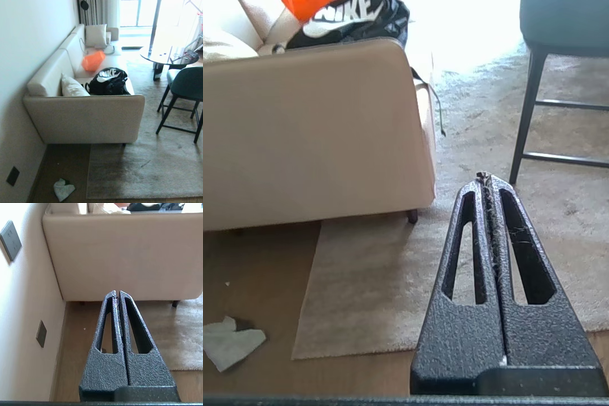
estimated depth of the cloth at (230, 342): 109.5 cm
estimated depth of the spot at (216, 337): 108.7 cm
estimated depth of the spot at (368, 19): 126.2 cm
estimated depth of the spot at (323, 165): 102.1 cm
estimated depth of the spot at (492, 144): 146.6 cm
estimated depth of the spot at (364, 219): 133.6 cm
true distance the spot at (323, 165) to the cloth at (230, 342): 56.7 cm
the spot at (318, 89) z-depth: 84.8 cm
